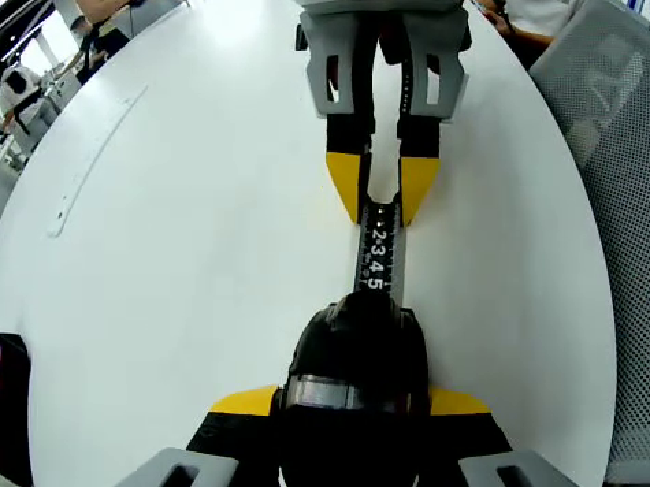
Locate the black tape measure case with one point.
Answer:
(356, 396)

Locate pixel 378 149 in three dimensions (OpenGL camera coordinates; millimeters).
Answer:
(41, 75, -220)

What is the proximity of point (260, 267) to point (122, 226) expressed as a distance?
17.6cm

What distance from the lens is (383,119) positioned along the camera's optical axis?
9.27 inches

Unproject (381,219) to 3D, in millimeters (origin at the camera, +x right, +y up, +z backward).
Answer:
(35, 15, -179)

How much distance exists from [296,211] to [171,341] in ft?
0.43

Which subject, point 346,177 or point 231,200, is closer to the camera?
point 346,177

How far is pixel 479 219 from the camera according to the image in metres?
0.18

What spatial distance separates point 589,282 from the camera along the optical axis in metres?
0.14

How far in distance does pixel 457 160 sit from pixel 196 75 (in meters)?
0.40

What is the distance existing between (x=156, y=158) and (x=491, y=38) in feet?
1.56

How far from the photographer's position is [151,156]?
28.3 centimetres

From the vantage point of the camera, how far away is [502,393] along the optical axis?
0.423 ft

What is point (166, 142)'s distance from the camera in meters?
0.29

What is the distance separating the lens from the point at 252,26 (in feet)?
1.41

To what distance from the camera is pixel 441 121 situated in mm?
135

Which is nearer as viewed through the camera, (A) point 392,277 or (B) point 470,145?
(A) point 392,277
